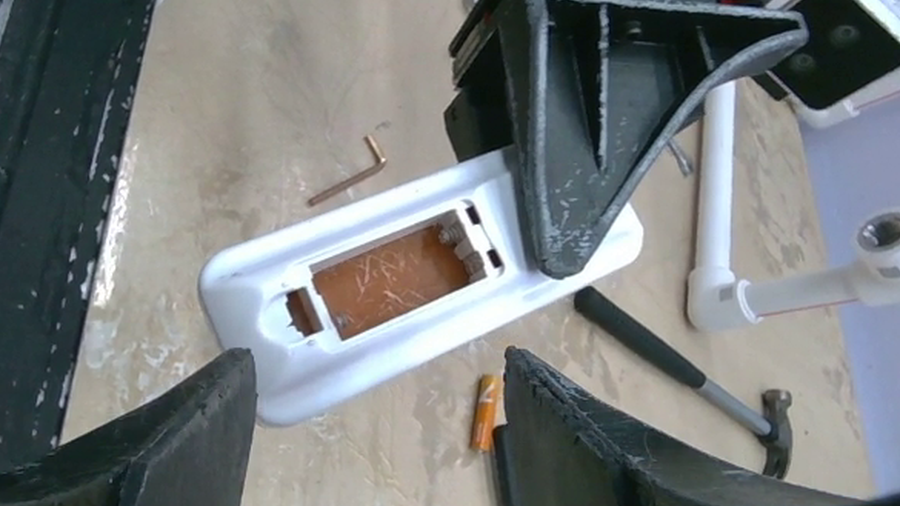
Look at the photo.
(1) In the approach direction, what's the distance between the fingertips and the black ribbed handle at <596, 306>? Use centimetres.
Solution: Around 19.2 centimetres forward.
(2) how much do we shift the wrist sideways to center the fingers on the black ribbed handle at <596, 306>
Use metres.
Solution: Looks like 0.140 metres right.
